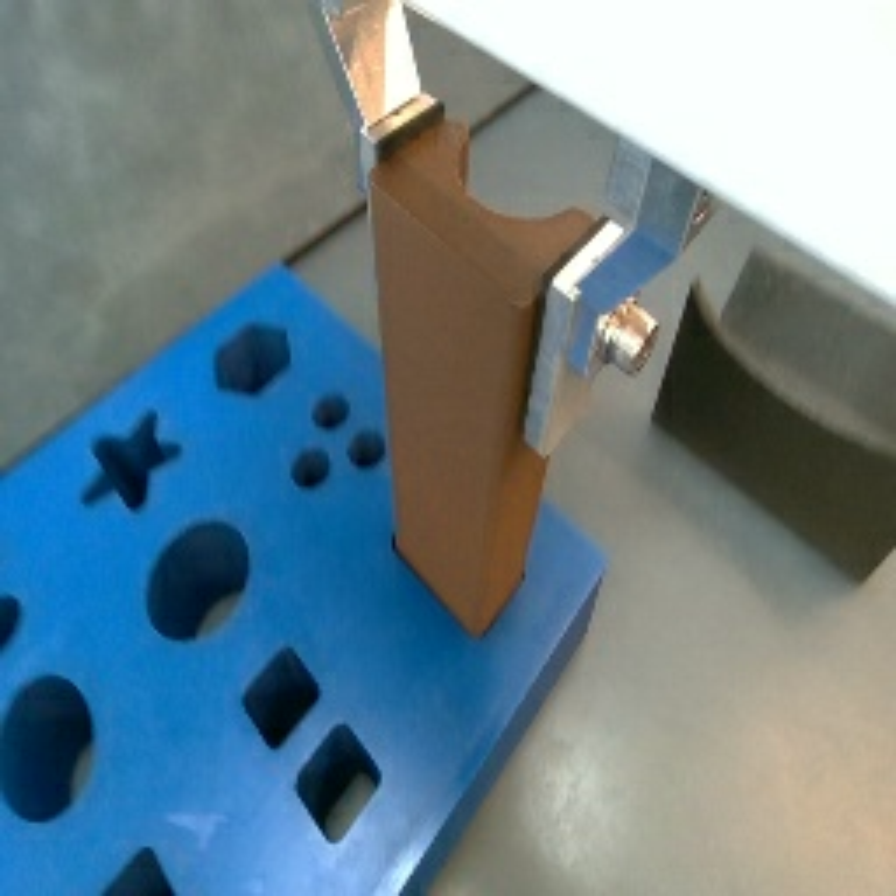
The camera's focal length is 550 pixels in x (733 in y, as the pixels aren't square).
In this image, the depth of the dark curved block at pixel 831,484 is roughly 25 centimeters.
